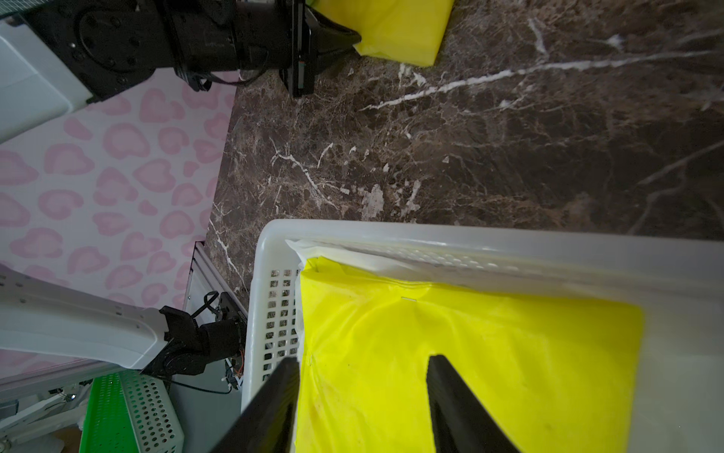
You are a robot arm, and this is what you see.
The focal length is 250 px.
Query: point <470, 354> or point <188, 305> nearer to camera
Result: point <470, 354>
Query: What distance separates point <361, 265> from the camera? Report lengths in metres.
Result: 0.218 m
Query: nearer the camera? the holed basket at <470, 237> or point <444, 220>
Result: the holed basket at <470, 237>
